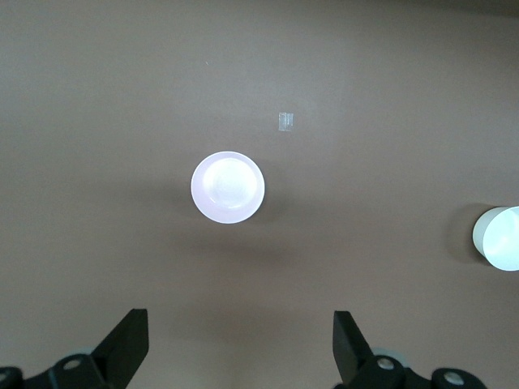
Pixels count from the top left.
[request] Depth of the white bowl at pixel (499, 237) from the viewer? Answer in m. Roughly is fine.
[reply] The depth is 0.56 m.
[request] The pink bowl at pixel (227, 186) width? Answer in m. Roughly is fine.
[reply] That'd be about 0.13 m.
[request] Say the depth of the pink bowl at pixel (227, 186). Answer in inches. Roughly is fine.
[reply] It's 22 in away.
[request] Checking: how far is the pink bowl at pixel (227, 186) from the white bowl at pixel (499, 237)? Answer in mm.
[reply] They're about 496 mm apart.
